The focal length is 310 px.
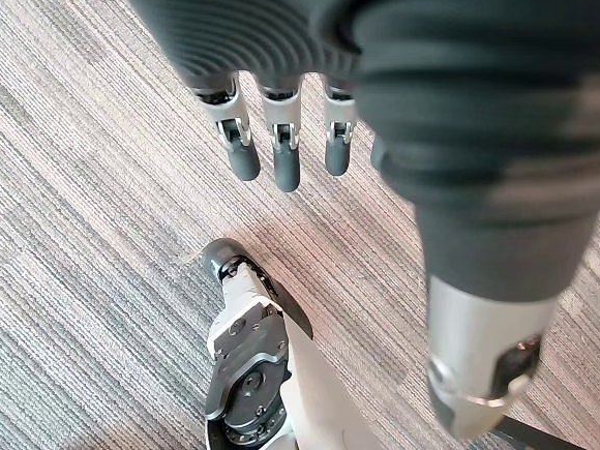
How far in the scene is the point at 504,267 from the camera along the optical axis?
0.049m

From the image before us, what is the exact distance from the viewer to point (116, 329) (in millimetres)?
460

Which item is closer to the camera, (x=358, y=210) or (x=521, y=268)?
(x=521, y=268)

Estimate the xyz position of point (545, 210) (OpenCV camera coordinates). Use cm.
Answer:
(3.5, -0.2, 4.4)

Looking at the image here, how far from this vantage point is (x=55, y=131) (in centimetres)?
47.8

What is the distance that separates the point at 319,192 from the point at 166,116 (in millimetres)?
273

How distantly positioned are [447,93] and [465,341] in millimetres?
46

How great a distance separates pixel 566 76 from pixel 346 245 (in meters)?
0.473

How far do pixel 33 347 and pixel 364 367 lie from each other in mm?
475

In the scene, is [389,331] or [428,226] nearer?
[428,226]

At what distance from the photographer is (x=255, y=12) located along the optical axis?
0.067 meters

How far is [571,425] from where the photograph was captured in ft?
1.662

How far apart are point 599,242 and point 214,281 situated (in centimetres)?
71.6

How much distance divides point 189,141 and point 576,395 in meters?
0.777

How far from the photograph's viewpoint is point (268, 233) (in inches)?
19.43

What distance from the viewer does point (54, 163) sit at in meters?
0.473

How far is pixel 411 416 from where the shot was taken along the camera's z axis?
0.484 m

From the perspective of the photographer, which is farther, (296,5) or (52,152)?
(52,152)

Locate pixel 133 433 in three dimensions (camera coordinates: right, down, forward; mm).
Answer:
(-234, 295, 445)

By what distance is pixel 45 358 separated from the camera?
44.2 cm

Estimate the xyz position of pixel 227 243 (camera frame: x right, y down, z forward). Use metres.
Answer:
(-0.107, 0.027, 0.459)
